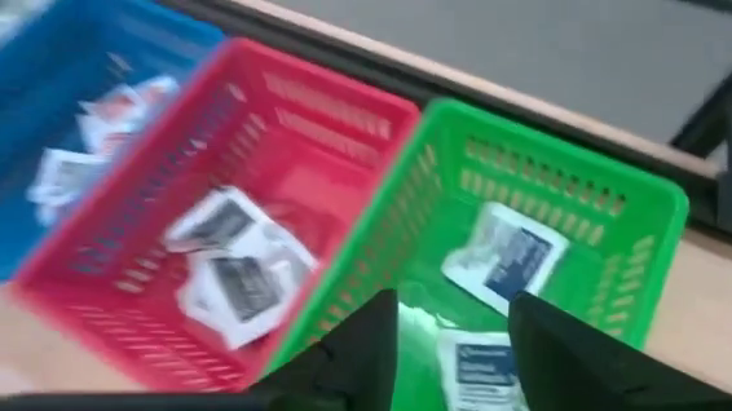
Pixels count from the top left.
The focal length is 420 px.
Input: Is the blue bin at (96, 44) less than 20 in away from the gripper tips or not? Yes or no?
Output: Yes
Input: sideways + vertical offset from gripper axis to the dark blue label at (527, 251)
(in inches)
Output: right: 1.8 and down: 1.1
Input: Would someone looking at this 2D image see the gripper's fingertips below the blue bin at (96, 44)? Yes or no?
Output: Yes
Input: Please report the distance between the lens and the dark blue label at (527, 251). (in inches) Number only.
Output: 8.4
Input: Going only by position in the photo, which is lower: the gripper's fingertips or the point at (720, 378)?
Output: The point at (720, 378)
